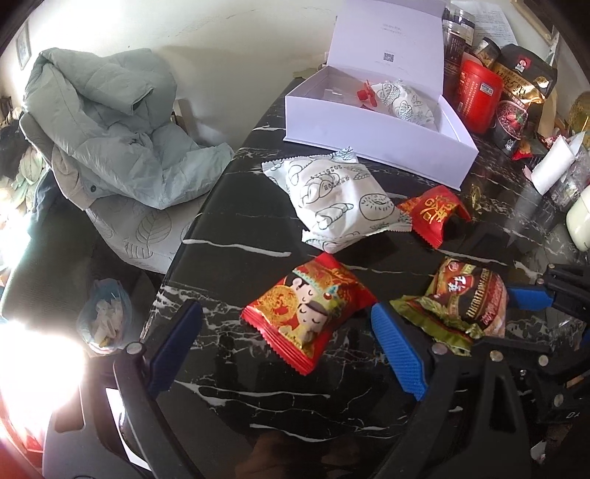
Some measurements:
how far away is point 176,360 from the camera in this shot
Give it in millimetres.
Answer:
I'd estimate 75 millimetres.
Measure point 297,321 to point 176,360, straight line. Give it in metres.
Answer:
They're about 0.063 metres apart.
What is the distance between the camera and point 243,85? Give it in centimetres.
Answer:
59.2 centimetres.
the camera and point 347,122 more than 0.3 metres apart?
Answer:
no
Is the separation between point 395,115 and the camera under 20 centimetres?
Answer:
no
